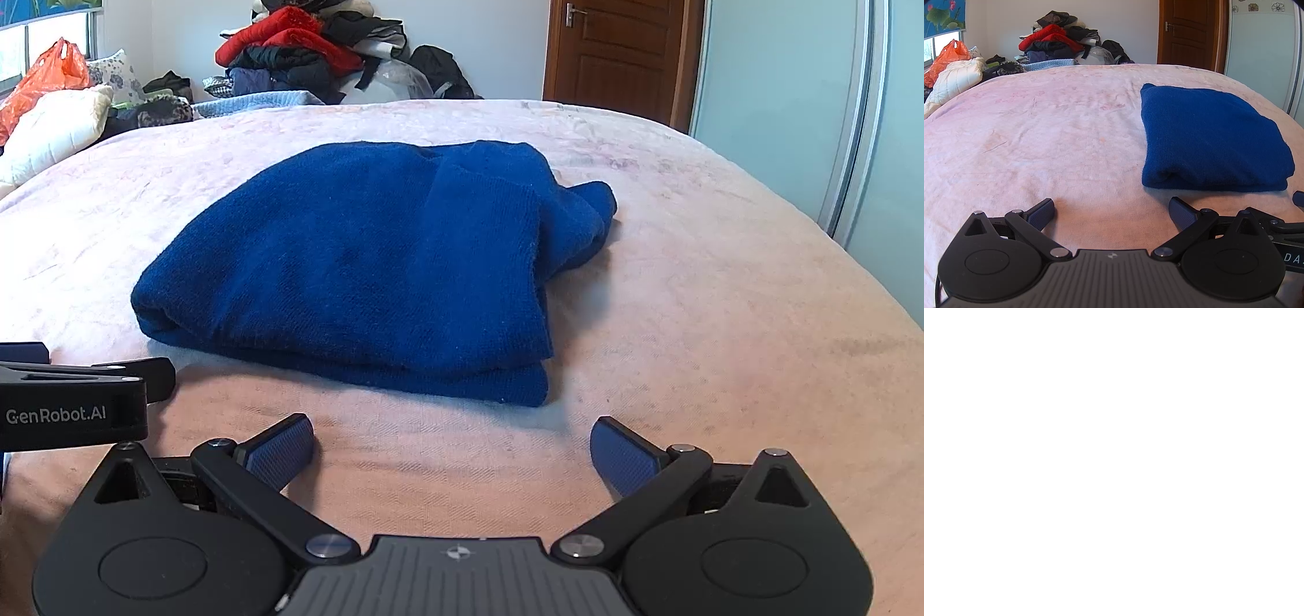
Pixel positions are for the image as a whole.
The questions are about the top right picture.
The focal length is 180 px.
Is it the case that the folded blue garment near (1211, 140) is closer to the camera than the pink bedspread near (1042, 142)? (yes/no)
Yes
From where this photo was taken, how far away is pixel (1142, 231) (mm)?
About 120 millimeters from the camera.
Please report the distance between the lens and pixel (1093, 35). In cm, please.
Pixel (1093, 35) sits about 181.4 centimeters away.
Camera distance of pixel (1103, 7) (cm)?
Roughly 172.4 centimeters from the viewpoint.
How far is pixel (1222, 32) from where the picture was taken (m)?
It's about 0.974 meters away.
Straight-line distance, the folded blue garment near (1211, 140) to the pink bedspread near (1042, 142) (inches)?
Straight line: 7.7 inches.
